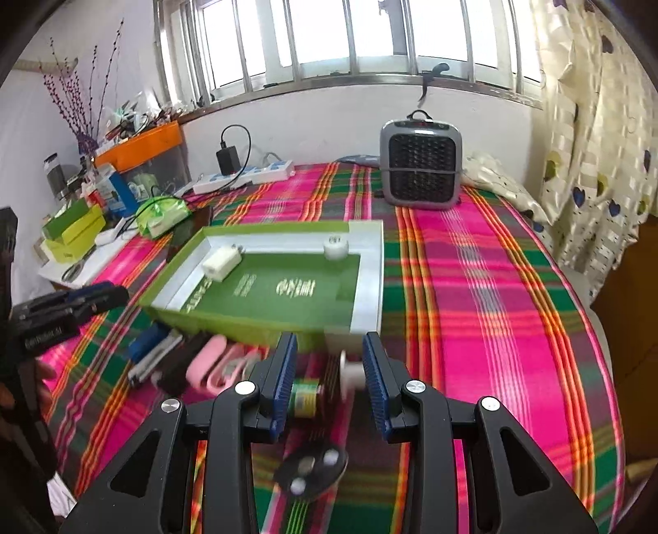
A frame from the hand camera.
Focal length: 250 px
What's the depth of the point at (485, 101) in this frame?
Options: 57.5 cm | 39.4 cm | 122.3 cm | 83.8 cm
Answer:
39.4 cm
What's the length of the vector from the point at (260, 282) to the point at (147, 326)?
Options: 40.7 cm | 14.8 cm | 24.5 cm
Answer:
14.8 cm
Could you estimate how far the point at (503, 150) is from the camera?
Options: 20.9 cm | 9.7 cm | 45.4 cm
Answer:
45.4 cm
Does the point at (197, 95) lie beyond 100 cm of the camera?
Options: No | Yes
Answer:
No
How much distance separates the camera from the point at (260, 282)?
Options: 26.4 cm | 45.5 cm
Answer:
26.4 cm
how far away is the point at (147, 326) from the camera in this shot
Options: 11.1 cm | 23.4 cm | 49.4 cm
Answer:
23.4 cm
